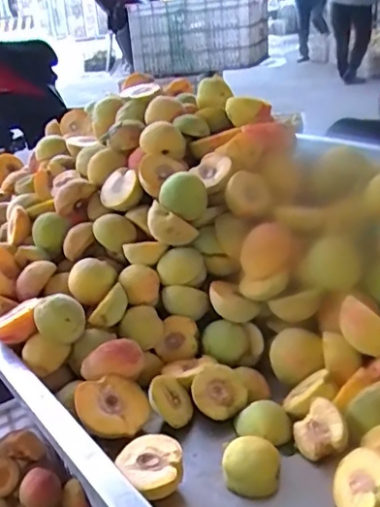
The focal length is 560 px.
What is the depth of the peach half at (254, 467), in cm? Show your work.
Edges: (250, 435), (250, 498)
Real size ≈ 5.9 cm
Size in pixels = 498 - 435 = 63 px
Distance = focal length · real size / size in pixels = 560 · 5.9 / 63 = 52.4 cm
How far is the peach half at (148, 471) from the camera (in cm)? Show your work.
Edges: (115, 463), (183, 463)
Real size ≈ 6.3 cm
Size in pixels = 183 - 115 = 68 px
Distance = focal length · real size / size in pixels = 560 · 6.3 / 68 = 51.9 cm
